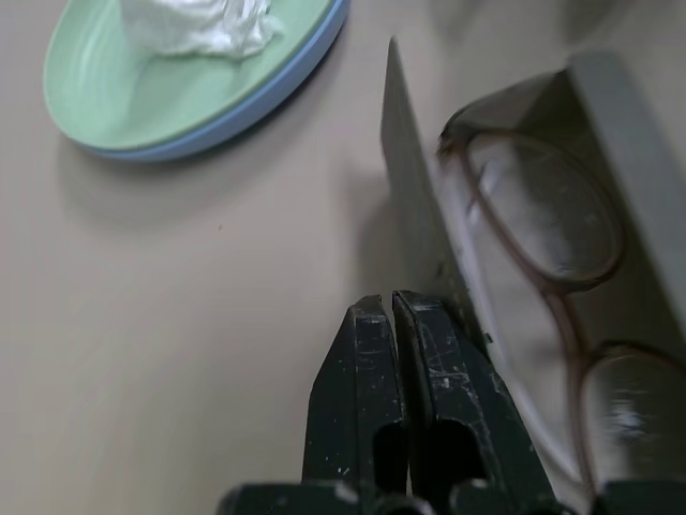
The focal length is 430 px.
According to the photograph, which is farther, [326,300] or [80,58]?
[80,58]

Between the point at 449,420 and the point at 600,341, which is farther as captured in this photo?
the point at 600,341

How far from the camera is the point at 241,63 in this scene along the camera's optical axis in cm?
20.0

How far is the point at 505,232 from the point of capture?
135 millimetres

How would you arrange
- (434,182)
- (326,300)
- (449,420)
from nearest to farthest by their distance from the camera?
(449,420) < (434,182) < (326,300)

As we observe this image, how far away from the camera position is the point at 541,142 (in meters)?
0.14

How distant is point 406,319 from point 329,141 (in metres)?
0.11

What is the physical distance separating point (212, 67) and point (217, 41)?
1.2cm

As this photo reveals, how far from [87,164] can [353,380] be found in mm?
226

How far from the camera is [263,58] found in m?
0.19

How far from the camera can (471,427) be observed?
0.06 meters

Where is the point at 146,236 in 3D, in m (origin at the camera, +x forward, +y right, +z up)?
(0.189, -0.088, 0.011)

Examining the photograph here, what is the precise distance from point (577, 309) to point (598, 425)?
3.0 centimetres

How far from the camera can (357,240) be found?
153 mm

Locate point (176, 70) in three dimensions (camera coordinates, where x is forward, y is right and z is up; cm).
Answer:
(21.9, -8.7, 9.9)

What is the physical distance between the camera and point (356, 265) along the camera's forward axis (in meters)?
0.15

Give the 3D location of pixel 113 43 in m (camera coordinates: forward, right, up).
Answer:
(0.241, -0.133, 0.125)

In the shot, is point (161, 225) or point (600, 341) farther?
point (161, 225)

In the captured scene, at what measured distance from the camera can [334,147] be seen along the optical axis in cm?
17.3

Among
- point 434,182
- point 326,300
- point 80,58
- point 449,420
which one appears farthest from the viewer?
point 80,58

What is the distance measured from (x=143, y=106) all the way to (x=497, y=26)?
0.575 ft

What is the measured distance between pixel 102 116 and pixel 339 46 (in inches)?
5.01

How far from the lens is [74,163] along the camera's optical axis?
0.765 feet
